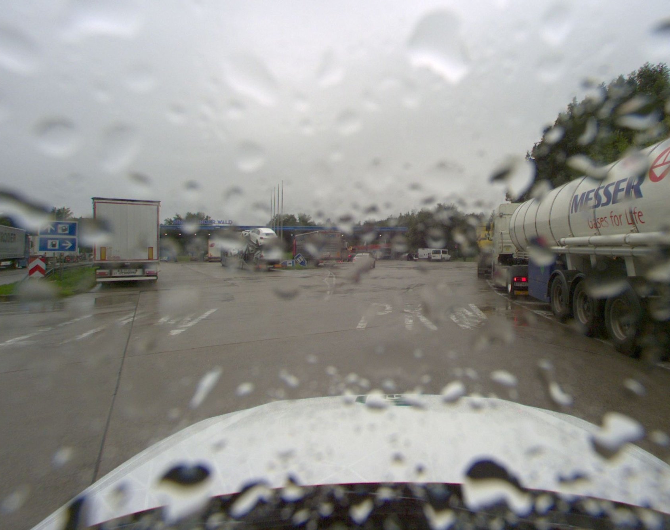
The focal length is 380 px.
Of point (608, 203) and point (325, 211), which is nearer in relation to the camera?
point (608, 203)

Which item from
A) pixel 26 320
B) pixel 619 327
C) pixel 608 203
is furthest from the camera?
pixel 26 320

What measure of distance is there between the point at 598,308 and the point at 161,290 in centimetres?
1825

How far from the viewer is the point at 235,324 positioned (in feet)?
27.5

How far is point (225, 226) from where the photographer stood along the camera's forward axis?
258 ft

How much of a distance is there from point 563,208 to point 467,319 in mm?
3196

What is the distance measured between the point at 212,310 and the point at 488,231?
605 inches

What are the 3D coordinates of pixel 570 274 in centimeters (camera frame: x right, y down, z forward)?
(490, 20, 744)

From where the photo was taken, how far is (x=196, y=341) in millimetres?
7058

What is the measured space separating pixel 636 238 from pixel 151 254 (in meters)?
19.1

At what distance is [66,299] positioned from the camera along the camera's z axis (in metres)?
17.8

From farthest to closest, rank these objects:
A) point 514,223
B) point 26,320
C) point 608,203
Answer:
point 26,320
point 514,223
point 608,203

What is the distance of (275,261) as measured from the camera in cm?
3310

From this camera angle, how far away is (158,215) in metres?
19.2

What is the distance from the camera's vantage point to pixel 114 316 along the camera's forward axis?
10.0 meters

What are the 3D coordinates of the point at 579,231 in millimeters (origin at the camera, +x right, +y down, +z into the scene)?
(4926, -655, 7136)

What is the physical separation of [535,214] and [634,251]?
514 cm

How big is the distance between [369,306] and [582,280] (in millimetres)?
5541

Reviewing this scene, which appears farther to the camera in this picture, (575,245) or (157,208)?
(157,208)

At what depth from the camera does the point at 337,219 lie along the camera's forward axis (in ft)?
140

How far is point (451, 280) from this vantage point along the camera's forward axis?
20.1 metres

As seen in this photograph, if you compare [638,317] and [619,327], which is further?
[619,327]

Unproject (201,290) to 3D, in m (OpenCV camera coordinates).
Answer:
(-5.34, 1.02, 16.60)
